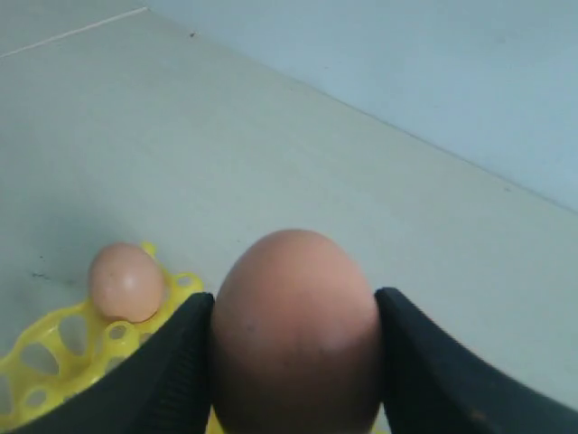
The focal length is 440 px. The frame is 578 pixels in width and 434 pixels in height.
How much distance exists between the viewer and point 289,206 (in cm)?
39.2

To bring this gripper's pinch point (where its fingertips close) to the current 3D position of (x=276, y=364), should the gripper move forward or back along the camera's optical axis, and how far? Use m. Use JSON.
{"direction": "back", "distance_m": 0.028}

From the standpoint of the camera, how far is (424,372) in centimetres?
8.1

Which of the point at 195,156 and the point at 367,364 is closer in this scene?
the point at 367,364

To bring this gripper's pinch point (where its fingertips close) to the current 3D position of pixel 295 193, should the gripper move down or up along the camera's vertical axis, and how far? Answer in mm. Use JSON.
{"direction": "up", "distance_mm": 40}

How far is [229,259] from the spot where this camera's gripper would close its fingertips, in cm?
23.5

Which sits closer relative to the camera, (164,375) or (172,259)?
(164,375)

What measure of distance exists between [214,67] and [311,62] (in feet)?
0.417

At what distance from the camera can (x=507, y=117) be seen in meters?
0.394

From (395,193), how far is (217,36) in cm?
35.2

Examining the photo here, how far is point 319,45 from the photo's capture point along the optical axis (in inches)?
19.47

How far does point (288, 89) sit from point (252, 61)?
78 millimetres

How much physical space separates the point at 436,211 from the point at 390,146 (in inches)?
3.73

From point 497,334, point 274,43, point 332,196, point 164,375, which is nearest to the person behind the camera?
point 164,375

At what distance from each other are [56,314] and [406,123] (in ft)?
1.178

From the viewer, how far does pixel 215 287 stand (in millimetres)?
331

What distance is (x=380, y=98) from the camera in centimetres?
47.3

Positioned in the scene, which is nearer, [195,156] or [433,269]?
[433,269]

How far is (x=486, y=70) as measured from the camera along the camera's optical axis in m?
0.385

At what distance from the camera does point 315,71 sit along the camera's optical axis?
516mm

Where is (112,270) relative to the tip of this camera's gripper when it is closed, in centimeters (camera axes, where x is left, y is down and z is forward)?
(10.2, 0.7, 13.8)

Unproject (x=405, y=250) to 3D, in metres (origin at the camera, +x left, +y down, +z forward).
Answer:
(-0.095, 0.041, 0.359)

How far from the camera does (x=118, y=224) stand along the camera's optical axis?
372mm

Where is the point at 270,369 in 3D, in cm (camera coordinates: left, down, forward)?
(0.4, 3.5, 9.2)

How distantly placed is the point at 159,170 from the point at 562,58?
35.0 centimetres

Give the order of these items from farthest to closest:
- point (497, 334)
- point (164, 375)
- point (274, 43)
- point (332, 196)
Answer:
point (274, 43)
point (332, 196)
point (497, 334)
point (164, 375)

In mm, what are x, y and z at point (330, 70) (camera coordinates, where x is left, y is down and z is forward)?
(-49, -144, 500)
